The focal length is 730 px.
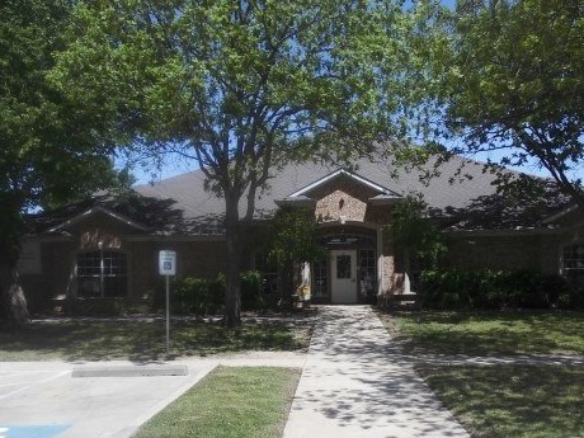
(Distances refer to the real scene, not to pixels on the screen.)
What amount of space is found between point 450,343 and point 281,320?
264 inches

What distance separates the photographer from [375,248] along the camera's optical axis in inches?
1026

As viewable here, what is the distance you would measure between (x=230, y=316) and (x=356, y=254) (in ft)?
26.5

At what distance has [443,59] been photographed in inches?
526

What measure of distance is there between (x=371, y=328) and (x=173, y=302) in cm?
757

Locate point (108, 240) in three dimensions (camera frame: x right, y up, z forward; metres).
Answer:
(-6.28, -0.74, 25.36)

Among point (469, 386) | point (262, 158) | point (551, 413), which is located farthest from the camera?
point (262, 158)

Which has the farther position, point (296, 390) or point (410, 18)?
point (410, 18)

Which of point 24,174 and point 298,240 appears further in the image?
point 298,240

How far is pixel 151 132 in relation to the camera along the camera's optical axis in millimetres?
16401

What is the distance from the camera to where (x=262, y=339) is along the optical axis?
17688mm

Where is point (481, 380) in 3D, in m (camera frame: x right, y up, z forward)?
(3.10, -2.63, 11.82)

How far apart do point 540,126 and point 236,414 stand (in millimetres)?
11950

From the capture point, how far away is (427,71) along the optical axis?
16321 millimetres

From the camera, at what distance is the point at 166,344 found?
1535cm

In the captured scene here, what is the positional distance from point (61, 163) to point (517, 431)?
39.9 ft

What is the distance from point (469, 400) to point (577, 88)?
5.09 meters

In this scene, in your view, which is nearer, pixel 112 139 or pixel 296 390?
pixel 296 390

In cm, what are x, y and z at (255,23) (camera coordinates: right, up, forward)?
(-79, 431, 1617)

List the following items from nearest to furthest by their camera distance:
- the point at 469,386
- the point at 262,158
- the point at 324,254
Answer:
the point at 469,386 < the point at 262,158 < the point at 324,254

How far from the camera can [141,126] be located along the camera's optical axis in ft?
57.7

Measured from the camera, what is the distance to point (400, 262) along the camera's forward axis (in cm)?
2485

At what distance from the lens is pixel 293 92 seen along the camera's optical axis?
15.0 meters
